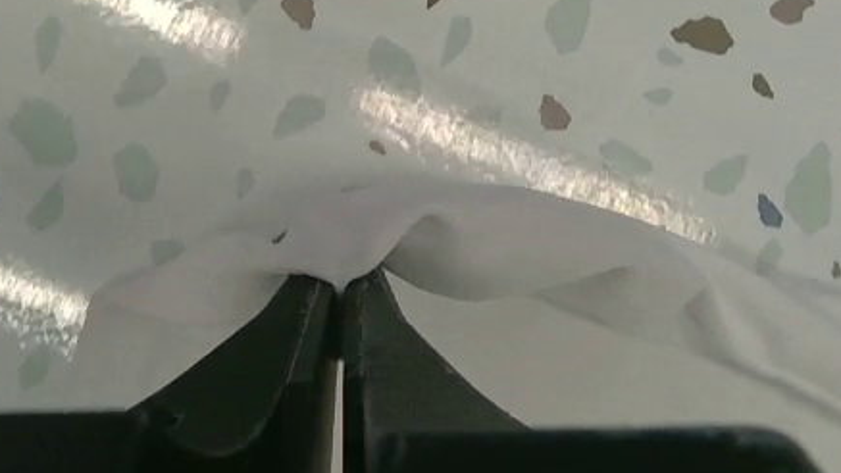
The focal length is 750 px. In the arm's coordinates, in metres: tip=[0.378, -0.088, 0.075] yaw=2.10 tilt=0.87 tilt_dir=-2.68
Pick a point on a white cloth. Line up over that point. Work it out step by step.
White cloth: pixel (587, 318)
Where the gripper would land: (332, 240)
Gap right in the picture ≈ 0.073 m
Gap up in the picture ≈ -0.023 m
Picture right, in the arm's axes = (cos(yaw), sin(yaw)) = (cos(2.10), sin(2.10)) = (-0.505, 0.863)
Picture up, in the arm's axes = (-sin(yaw), cos(yaw)) = (-0.863, -0.505)
Move = gap right × picture right + gap up × picture up = 0.073 × (-0.505, 0.863) + (-0.023) × (-0.863, -0.505) = (-0.017, 0.075) m
New position = tip + move = (0.378, -0.088) + (-0.017, 0.075) = (0.361, -0.013) m
Distance to move = √((-0.017)² + 0.075²) = 0.077 m
Lined up before moving (within 0.02 m)? 0.077 ≥ 0.02, so no
